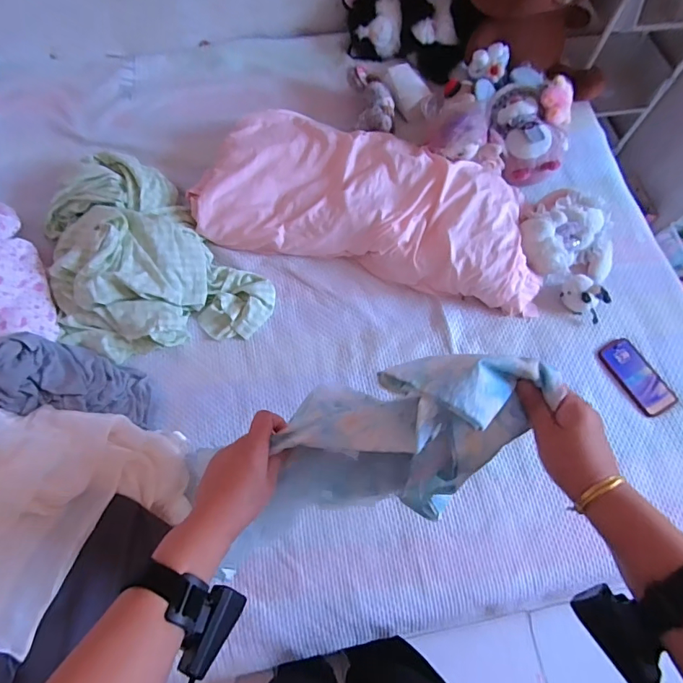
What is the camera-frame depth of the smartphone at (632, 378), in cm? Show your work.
Edge pixels: (607, 342), (665, 411)
Actual size across the view ≈ 19.7 cm
Apparent size = sqrt((665 - 607)^2 + (411 - 342)^2) = 90 px
Focal length ≈ 450 px
Distance = focal length * actual size / apparent size = 450 * 19.7 / 90 = 98.5 cm
